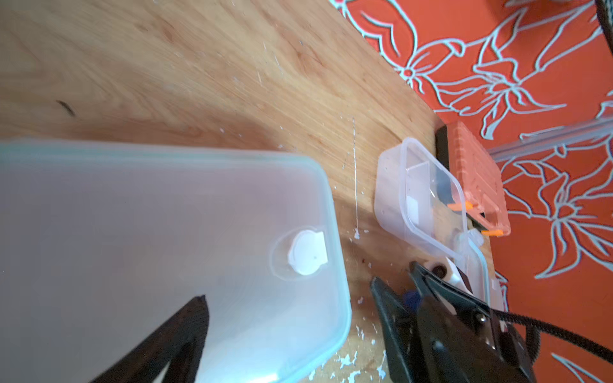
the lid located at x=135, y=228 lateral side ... Left
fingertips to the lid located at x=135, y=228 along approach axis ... 6.4 cm
